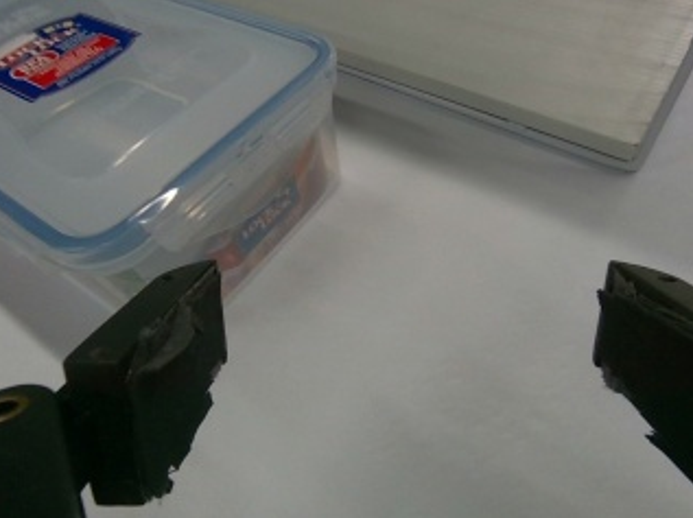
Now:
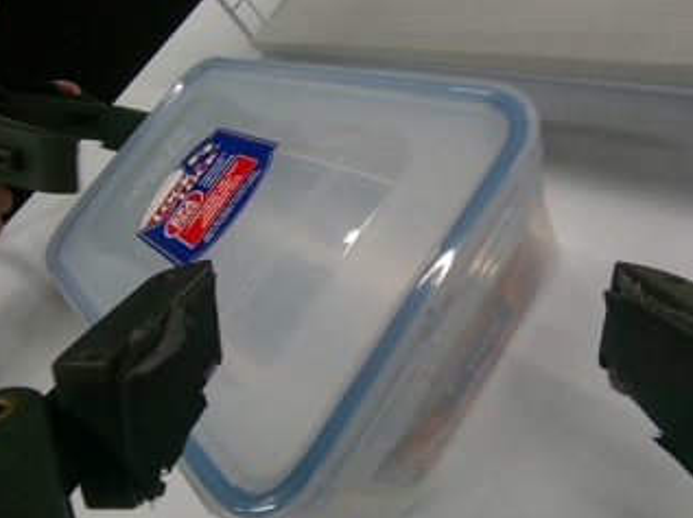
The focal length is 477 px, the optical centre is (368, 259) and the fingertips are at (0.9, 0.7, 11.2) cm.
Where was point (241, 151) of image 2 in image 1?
[103, 32]
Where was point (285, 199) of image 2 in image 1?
[140, 69]
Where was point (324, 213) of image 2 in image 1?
[175, 80]
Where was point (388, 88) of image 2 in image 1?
[237, 18]
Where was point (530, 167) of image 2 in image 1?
[325, 82]
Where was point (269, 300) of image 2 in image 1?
[116, 128]
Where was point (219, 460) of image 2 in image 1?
[46, 220]
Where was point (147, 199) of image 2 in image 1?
out of view
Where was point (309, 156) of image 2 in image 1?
[166, 46]
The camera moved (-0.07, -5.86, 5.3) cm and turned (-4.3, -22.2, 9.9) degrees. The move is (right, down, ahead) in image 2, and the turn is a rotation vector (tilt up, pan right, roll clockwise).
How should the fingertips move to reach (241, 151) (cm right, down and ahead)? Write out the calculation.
Match in image 1: (103, 32)
Lens distortion: small
Without the rotation = (103, 32) rotated by (4.3, 22.2, -9.9) degrees = (272, 50)
Disparity in y = 50 − 151 = -101 px
Pixels from centre = 50 − 259 = -209 px
Depth = (focal length × move down − pixels from centre × move ahead) / disparity = (477 × (-5.86) − (-209) × 5.3) / (-101) = (-2795.22 − (-1107.7)) / (-101) = -1687.52 / (-101) = 16.7 cm
Right of the camera = (x − centre x) × depth / focal length = (241 − 368) × 16.7 / 477 = -4.4 cm
Down from the camera = (y − centre y) × depth / focal length = (151 − 259) × 16.7 / 477 = -3.8 cm
Offset = (right, down, depth) − fingertips = (-4.4, -3.8, 16.7) − (0.9, 0.7, 11.2) = (-5.3, -4.5, 5.5) cm
Between the fingers? no
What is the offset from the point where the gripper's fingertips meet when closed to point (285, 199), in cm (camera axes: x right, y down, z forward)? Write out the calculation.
Match in image 1: (140, 69)
Lens distortion: small
Without the rotation = (140, 69) rotated by (4.3, 22.2, -9.9) degrees = (307, 74)
Disparity in y = 74 − 199 = -125 px
Pixels from centre = 74 − 259 = -185 px
Depth = (focal length × move down − pixels from centre × move ahead) / disparity = (477 × (-5.86) − (-185) × 5.3) / (-125) = (-2795.22 − (-980.5)) / (-125) = -1814.72 / (-125) = 14.5 cm
Right of the camera = (x − centre x) × depth / focal length = (285 − 368) × 14.5 / 477 = -2.5 cm
Down from the camera = (y − centre y) × depth / focal length = (199 − 259) × 14.5 / 477 = -1.8 cm
Offset = (right, down, depth) − fingertips = (-2.5, -1.8, 14.5) − (0.9, 0.7, 11.2) = (-3.4, -2.5, 3.3) cm
Between the fingers? no
